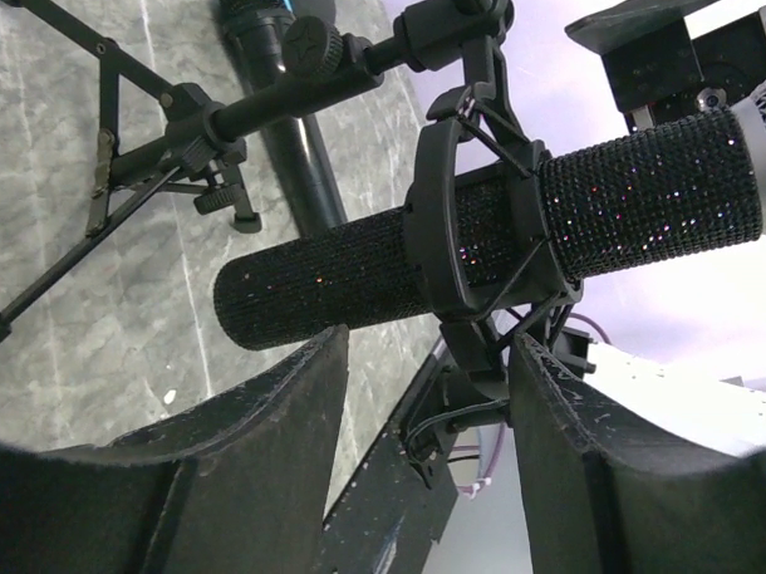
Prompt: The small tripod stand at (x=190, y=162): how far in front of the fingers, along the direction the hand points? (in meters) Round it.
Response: 0.09

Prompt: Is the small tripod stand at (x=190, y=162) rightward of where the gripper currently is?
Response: Nope

